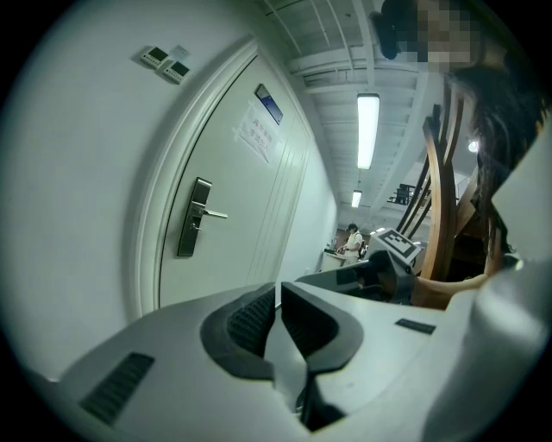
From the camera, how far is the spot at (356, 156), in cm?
192.0 cm
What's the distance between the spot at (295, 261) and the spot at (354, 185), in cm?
252.8 cm
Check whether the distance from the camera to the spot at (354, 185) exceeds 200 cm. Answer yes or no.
Yes
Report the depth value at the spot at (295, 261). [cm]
163.3 cm
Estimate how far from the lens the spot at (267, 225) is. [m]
0.939 m
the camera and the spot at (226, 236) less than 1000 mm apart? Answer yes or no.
Yes
